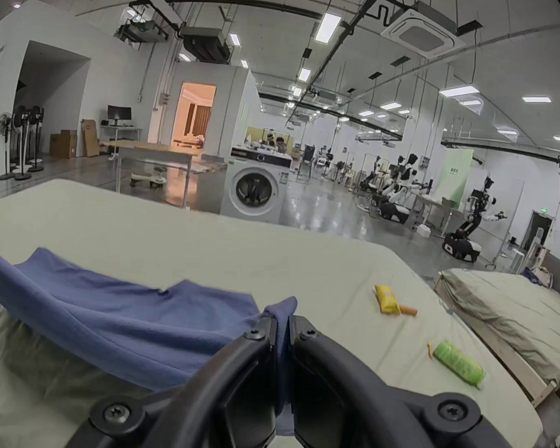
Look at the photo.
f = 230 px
Operator: Depth of the surface at (184, 253) from the viewer in meters? A rough figure will do.
Robot: about 0.7 m
Operator: Depth of the surface at (309, 158) from the viewer in meters? A rough figure will do.
Robot: about 7.9 m
Operator: Depth of the surface at (180, 289) from the viewer in meters? A rough figure will do.
Robot: about 0.5 m
Operator: Depth of the surface at (450, 377) from the viewer in meters? A rough figure will do.
Robot: about 0.4 m
Operator: Depth of the surface at (195, 96) from the viewer in meters? A rough figure will do.
Robot: about 6.6 m
Operator: Depth of the surface at (449, 177) from the viewer in meters? A rough figure will do.
Robot: about 4.4 m
Operator: Report the depth value at the surface at (464, 187). Report lengths in meters. A rough figure will do.
Robot: about 3.9 m
